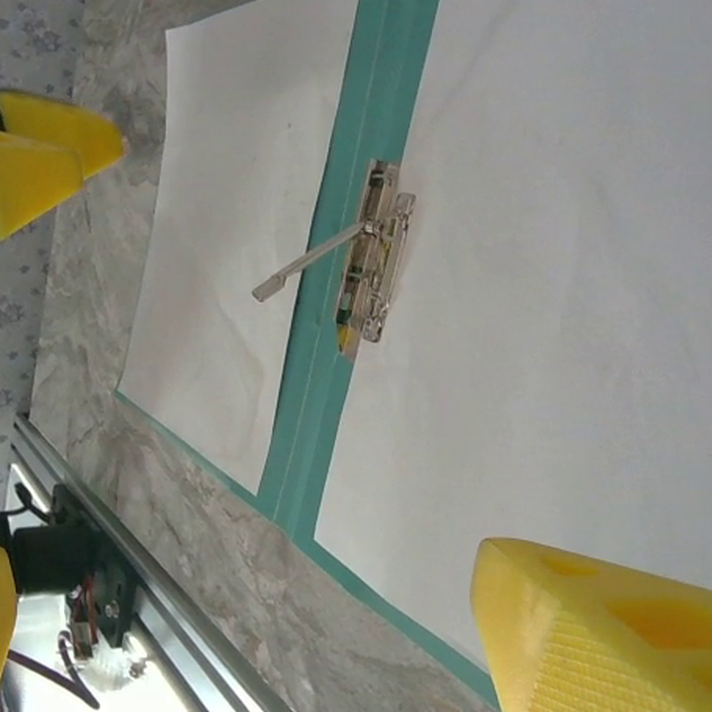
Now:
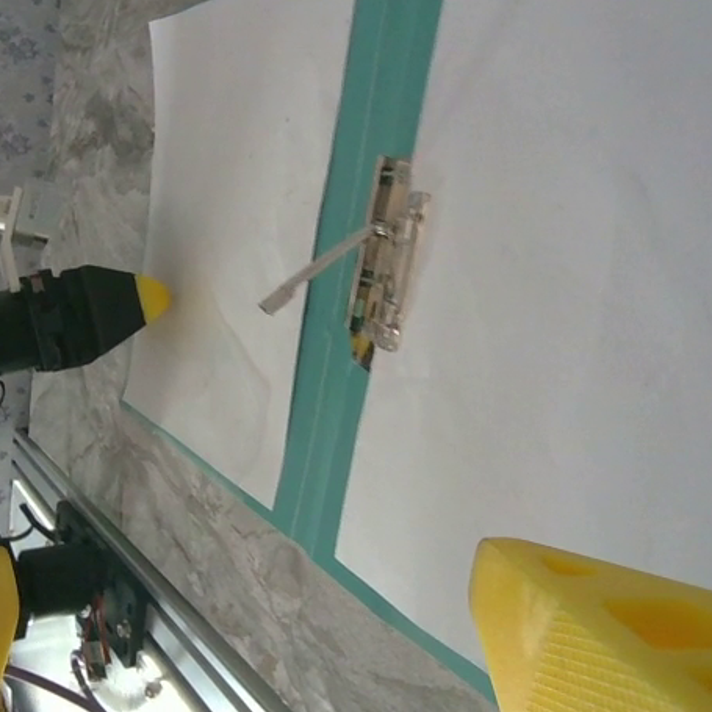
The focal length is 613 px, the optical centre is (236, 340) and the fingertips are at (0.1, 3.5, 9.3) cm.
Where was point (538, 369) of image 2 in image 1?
[507, 360]
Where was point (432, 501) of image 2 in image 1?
[408, 486]
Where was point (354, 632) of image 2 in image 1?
[336, 613]
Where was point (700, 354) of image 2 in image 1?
[651, 346]
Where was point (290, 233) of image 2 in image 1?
[286, 231]
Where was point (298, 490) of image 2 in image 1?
[282, 476]
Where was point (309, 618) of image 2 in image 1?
[293, 600]
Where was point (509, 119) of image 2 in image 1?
[490, 128]
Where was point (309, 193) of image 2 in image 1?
[305, 193]
